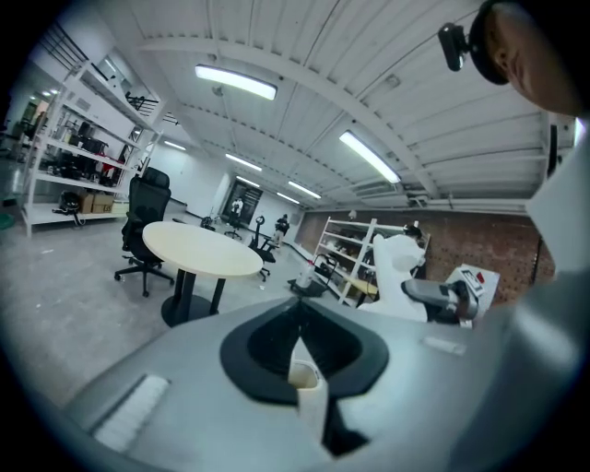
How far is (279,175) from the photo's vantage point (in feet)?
14.539

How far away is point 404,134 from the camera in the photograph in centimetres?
125.2

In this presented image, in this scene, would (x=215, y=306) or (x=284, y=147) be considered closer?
(x=215, y=306)

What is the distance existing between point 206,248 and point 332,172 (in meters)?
3.055

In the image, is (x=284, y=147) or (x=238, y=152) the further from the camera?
(x=238, y=152)

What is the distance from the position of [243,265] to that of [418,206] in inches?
116.47

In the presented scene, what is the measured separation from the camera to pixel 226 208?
4.550m

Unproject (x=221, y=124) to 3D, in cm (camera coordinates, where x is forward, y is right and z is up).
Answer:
(244.0, -167.5, 241.3)

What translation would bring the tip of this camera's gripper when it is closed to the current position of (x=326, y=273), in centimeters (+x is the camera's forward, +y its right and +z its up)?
(269.2, 62.8, -80.9)

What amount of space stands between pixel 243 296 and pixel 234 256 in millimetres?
937

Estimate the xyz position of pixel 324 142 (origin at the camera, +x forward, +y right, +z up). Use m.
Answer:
(2.175, 0.502, 1.582)

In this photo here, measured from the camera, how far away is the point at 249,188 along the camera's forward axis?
15.027 ft

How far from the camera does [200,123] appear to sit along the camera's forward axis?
99.04 inches

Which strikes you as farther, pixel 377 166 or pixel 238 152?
pixel 238 152

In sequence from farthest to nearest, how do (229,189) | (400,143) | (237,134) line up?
(229,189) > (237,134) > (400,143)

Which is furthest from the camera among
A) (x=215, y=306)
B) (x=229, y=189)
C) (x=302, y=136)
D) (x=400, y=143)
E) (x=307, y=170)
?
(x=229, y=189)

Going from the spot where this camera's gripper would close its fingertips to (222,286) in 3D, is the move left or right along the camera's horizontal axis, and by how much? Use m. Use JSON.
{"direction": "left", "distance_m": 0.648}

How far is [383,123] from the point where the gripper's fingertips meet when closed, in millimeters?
2037

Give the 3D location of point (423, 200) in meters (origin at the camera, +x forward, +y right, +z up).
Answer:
(1.836, 2.148, 0.536)

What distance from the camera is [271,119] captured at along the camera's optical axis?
6.511 ft

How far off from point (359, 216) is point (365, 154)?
247.8cm

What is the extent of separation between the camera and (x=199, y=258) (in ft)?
2.146

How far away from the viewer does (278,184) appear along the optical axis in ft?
15.302

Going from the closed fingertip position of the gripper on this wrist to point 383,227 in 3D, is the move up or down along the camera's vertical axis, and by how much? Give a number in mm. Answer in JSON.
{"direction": "up", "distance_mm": 146}

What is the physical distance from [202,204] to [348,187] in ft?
15.263

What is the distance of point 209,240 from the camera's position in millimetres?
1047

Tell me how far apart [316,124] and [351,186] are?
171.4 centimetres
